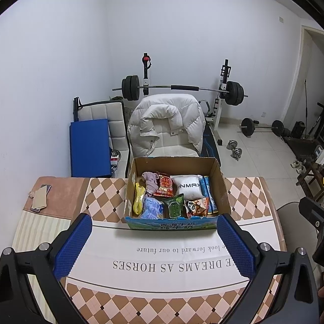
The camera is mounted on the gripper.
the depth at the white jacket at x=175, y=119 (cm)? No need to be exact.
I'd say 109cm.
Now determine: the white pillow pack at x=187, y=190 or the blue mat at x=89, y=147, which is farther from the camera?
The more distant is the blue mat.
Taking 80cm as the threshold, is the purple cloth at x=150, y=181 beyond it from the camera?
no
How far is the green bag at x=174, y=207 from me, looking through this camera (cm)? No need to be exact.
I'd estimate 50cm.
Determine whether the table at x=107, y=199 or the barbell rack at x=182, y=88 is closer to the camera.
Looks like the table.
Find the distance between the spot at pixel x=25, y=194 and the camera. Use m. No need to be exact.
It's roughly 0.52m from the lens.
